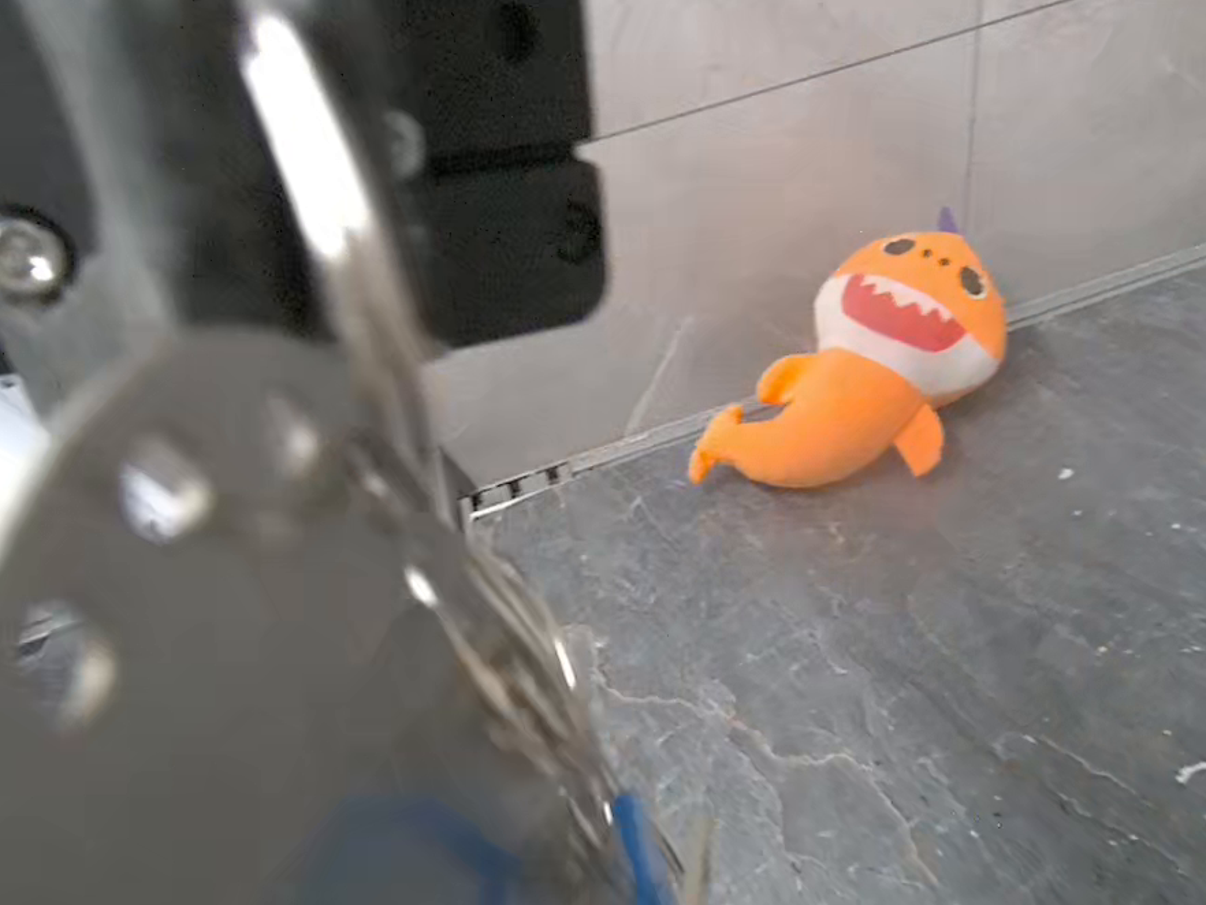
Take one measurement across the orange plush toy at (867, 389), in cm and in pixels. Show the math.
True size ≈ 18.5 cm
Edges: (789, 486), (975, 257)
Apparent size = √((975 - 789)² + (486 - 257)²) = 295 px
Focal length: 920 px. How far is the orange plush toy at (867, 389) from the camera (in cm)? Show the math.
Depth = focal length · true size / apparent size = 920 · 18.5 / 295 = 57.7 cm
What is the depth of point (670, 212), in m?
0.65
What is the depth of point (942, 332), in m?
0.58
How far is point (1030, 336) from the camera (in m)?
0.69
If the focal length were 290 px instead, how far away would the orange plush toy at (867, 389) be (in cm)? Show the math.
Depth = focal length · true size / apparent size = 290 · 18.5 / 295 = 18.2 cm
